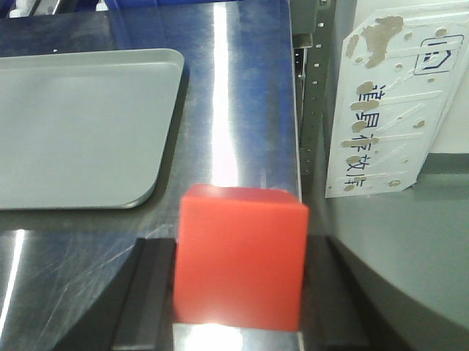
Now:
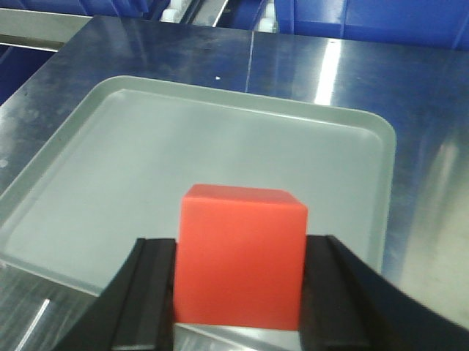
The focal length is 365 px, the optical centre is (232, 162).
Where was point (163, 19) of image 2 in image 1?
[10, 17]
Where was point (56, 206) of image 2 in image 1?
out of view
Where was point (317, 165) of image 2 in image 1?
[134, 92]
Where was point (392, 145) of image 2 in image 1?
[183, 67]
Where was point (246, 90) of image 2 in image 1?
[79, 54]
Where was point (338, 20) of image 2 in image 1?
out of view
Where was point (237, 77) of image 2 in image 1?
[71, 47]
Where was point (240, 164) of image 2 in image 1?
[74, 103]
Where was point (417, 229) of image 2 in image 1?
[201, 116]
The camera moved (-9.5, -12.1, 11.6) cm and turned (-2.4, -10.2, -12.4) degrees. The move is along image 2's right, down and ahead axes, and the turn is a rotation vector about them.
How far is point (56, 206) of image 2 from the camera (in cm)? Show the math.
Same point in image 1: out of view, so can't triangulate
Estimated depth ≈ 34.2 cm
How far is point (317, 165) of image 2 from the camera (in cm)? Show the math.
Same point in image 1: (134, 92)
Lens distortion: small
Without the rotation = (134, 92) rotated by (2.4, 10.2, 12.4) degrees = (219, 66)
Parallax in y = 66 - 165 = -99 px
Pixels from centre = 66 - 162 = -96 px
Depth = (focal length * move down - pixels from centre * move ahead) / parallax = (365 * (-12.1) - (-96) * 11.6) / (-99) = (-4416.5 - (-1113.6)) / (-99) = -3302.9 / (-99) = 33.4 cm
